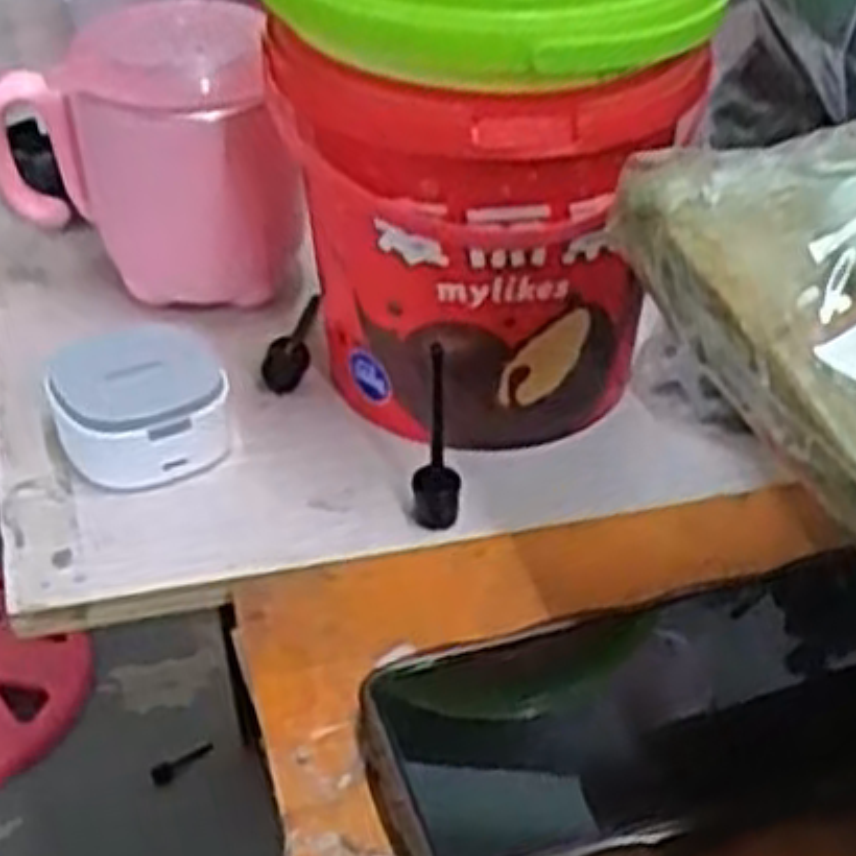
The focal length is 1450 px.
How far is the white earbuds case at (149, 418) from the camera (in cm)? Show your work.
Opposite edges: (44, 393), (229, 393)
Physical size ~ 6.0 cm
Size in the image = 229 - 44 = 185 px
Depth = focal length * physical size / size in the image = 1450 * 6.0 / 185 = 47.0 cm
